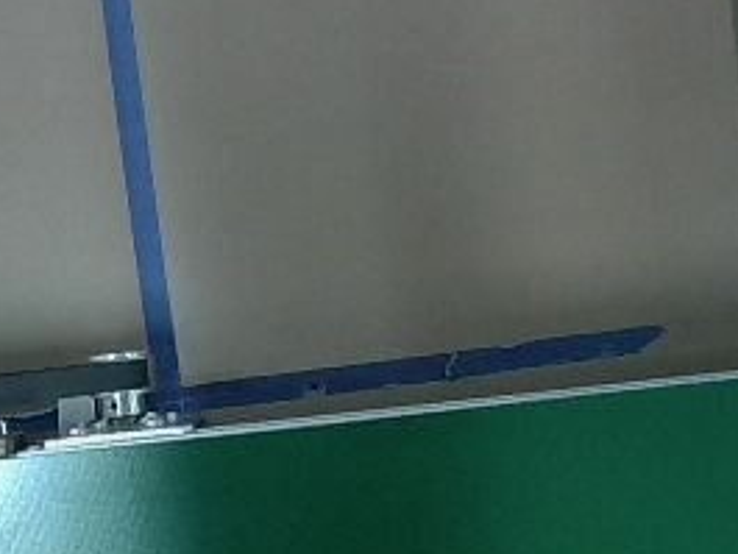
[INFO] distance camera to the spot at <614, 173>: 49cm.
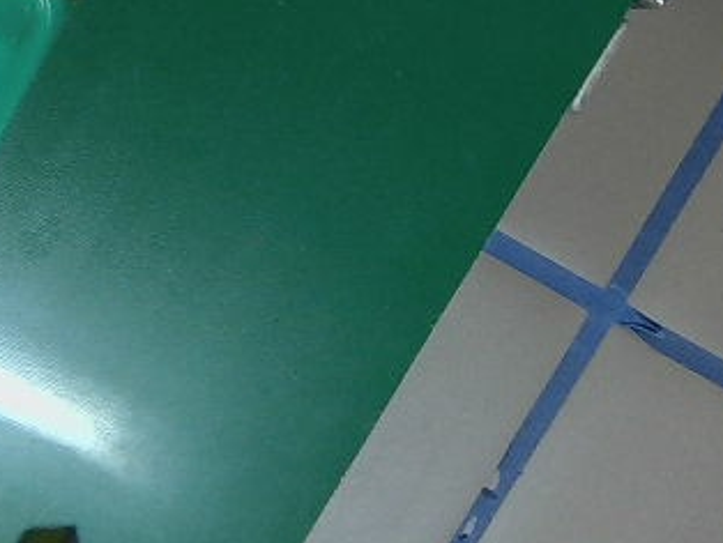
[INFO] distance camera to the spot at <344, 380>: 35cm.
